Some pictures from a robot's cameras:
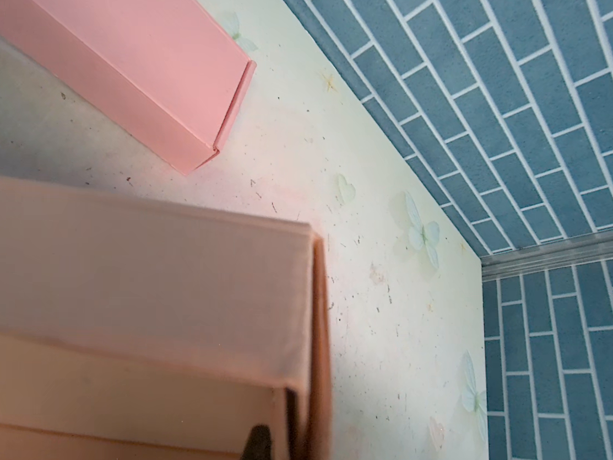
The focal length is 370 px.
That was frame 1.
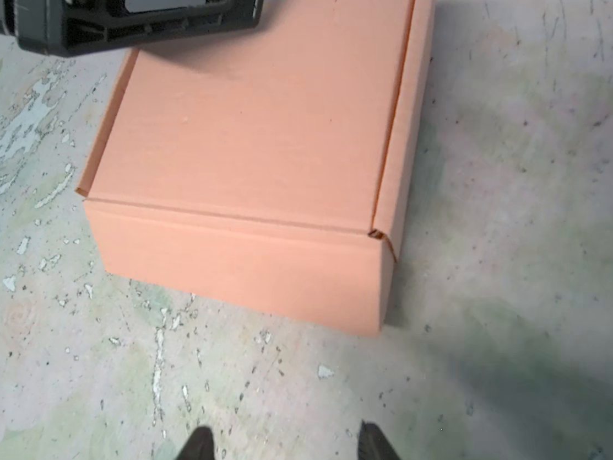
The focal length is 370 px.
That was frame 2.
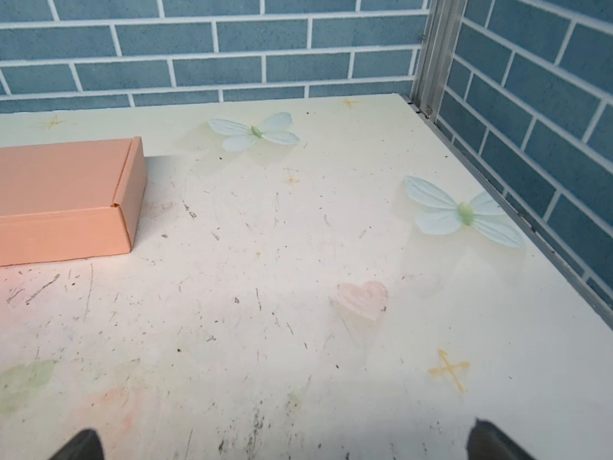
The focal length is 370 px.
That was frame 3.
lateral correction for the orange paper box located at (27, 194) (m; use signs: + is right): -0.19
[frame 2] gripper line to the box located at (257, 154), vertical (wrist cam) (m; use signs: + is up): 0.05
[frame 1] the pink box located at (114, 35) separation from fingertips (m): 0.23
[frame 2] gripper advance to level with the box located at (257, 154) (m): 0.09
